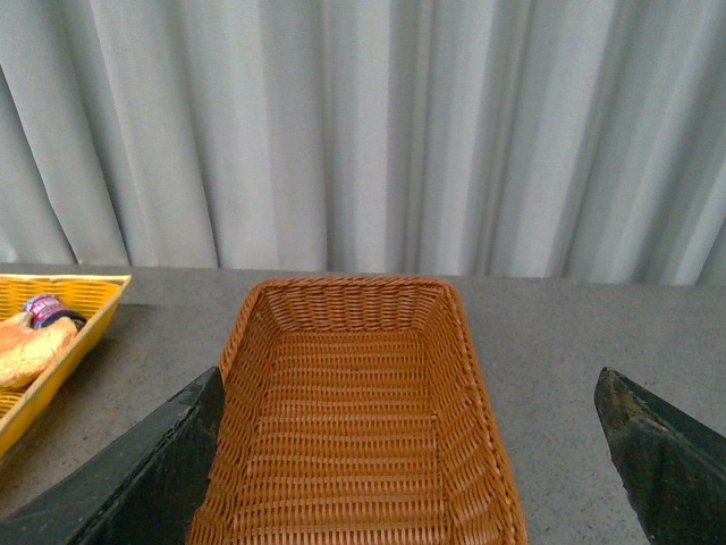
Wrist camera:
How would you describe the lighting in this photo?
The lighting is soft and even, with no harsh glare.
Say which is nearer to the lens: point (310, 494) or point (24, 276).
point (310, 494)
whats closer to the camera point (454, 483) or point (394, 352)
point (454, 483)
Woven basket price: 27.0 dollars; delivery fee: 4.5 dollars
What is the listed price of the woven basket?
27.0 dollars
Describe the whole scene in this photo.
An empty brown woven basket sits in the middle of a grey surface, with a pale grey curtain hanging behind it. At the left edge is part of a yellow container holding a tan, bread-like item and a purplish cylindrical item. Two dark gripper fingers reach in from the lower left and right.
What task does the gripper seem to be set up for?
It seems to be set up for moving items from the yellow container into the brown basket.
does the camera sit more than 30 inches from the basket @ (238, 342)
no
